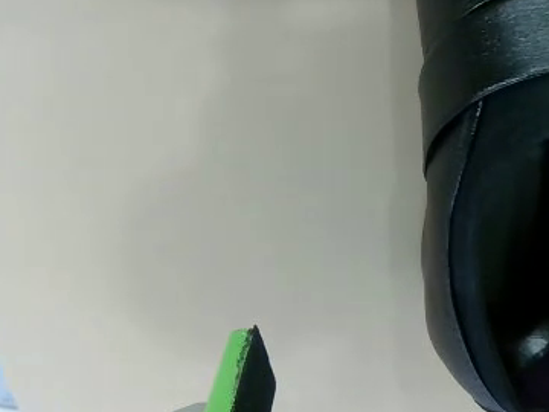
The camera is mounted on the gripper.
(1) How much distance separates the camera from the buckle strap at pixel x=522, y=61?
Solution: roughly 11.7 cm
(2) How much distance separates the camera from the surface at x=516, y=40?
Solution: roughly 11.9 cm
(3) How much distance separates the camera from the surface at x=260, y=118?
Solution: roughly 22.0 cm
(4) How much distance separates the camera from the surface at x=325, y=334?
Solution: roughly 26.2 cm
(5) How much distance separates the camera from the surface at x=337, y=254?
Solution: roughly 24.3 cm
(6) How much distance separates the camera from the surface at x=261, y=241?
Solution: roughly 24.3 cm
